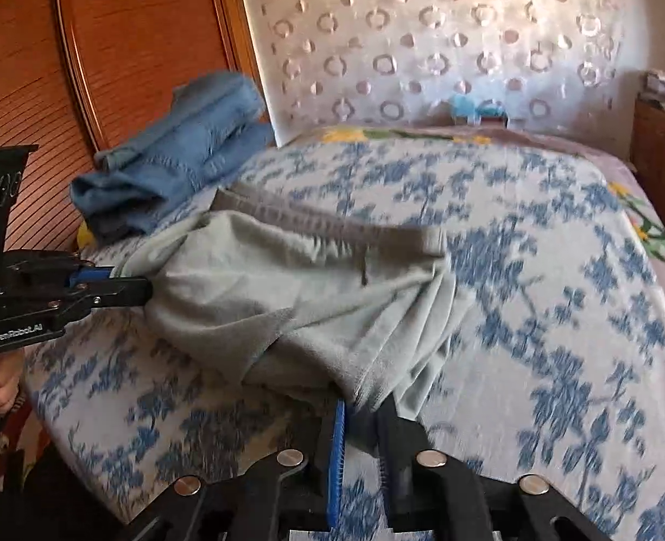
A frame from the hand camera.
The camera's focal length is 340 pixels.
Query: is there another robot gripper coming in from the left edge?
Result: Yes, a black gripper reaches in from the left edge.
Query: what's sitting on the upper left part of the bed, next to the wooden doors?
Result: It's a pile of folded blue denim.
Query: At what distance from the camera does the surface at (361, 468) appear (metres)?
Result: approx. 0.133 m
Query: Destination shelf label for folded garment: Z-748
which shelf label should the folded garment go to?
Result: The folded garment should go to shelf Z-748.
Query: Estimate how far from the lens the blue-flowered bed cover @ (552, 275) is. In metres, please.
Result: approx. 0.198 m
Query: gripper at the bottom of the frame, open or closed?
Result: Mostly closed, pinching fabric
